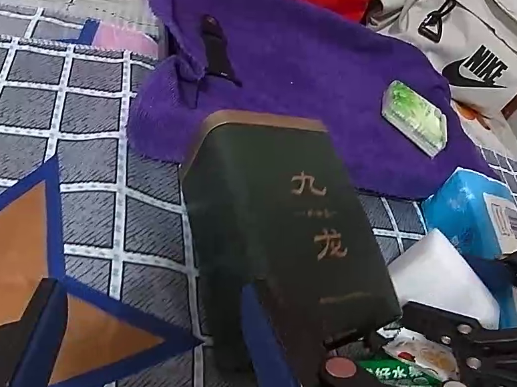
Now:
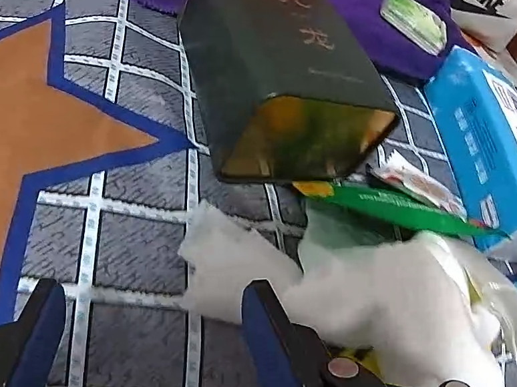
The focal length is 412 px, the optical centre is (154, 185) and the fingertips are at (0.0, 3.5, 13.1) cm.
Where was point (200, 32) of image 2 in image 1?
[204, 192]
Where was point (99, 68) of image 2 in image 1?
[102, 261]
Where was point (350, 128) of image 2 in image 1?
[354, 321]
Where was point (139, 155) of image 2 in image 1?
[146, 359]
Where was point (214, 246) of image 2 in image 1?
out of view
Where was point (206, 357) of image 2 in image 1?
out of view
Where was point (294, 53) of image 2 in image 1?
[308, 278]
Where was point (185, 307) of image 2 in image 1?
out of view
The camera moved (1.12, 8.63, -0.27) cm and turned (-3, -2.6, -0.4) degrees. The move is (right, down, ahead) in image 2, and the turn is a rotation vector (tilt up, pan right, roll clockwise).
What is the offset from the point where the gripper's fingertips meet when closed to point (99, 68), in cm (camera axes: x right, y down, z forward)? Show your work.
Same point in image 1: (102, 261)
Lens distortion: small
Corrected for the turn = (102, 261) rotated by (3, 2.6, 0.4) degrees = (121, 238)
Disparity in y = 238 − 68 = 170 px
Pixels from centre = 238 − 185 = 53 px
Depth = (focal length × move down − pixels from centre × move ahead) ÷ disparity = (412 × 8.63 − 53 × (-0.27)) ÷ 170 = (3555.56 − (-14.31)) ÷ 170 = 3569.87 ÷ 170 = 21.0 cm
Right of the camera ≈ -2.9 cm
Down from the camera ≈ -6.2 cm
From the fingertips = (right, down, depth) − fingertips = (-2.9, -6.2, 21.0) − (0.0, 3.5, 13.1) = (-2.9, -9.7, 7.9) cm
If I closed now, would that point be between the fingertips? no
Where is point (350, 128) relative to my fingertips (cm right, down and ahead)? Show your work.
Same point in image 1: (354, 321)
Lens distortion: too large to triangulate
Estimated depth ≈ 16.8 cm
Right of the camera ≈ 8.8 cm
Down from the camera ≈ -2.5 cm
From the fingertips = (right, down, depth) − fingertips = (8.8, -2.5, 16.8) − (0.0, 3.5, 13.1) = (8.8, -6.0, 3.7) cm
If I closed now, would that point be between the fingertips? no
